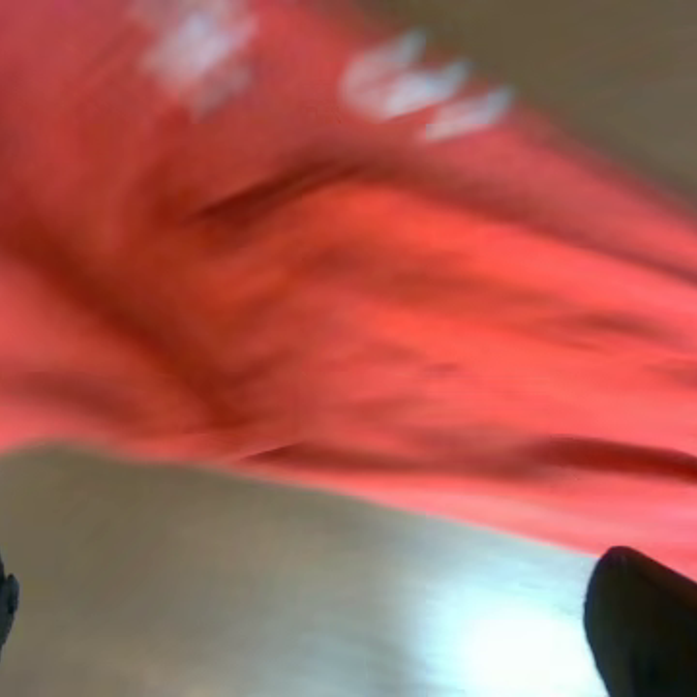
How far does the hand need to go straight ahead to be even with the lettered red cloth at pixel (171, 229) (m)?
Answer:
0.21 metres
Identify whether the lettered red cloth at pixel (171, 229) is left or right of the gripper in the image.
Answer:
left
